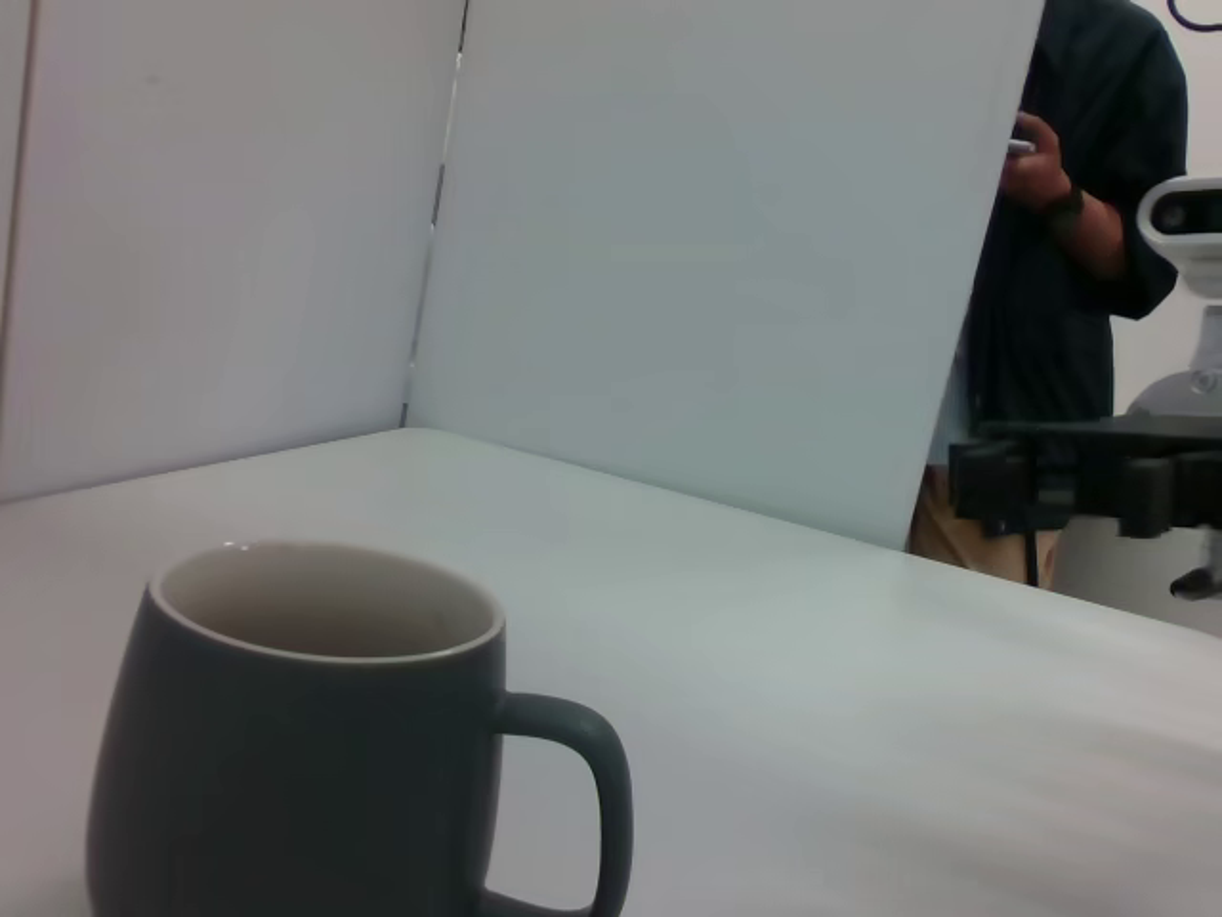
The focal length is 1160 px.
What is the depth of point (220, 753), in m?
0.230
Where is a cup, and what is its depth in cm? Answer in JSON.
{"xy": [312, 707], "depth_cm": 23.0}
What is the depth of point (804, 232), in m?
0.826
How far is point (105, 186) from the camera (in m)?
0.567
